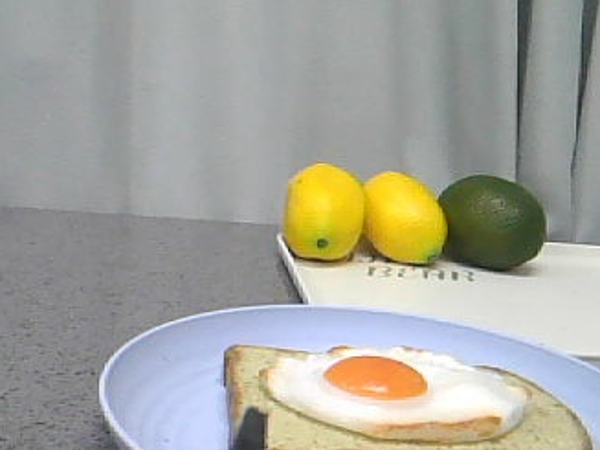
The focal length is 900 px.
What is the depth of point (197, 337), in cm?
42.6
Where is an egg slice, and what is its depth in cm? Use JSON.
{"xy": [406, 393], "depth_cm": 34.9}
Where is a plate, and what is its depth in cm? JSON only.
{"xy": [162, 393], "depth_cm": 38.8}
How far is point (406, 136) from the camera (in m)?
0.785
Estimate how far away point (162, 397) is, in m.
0.386
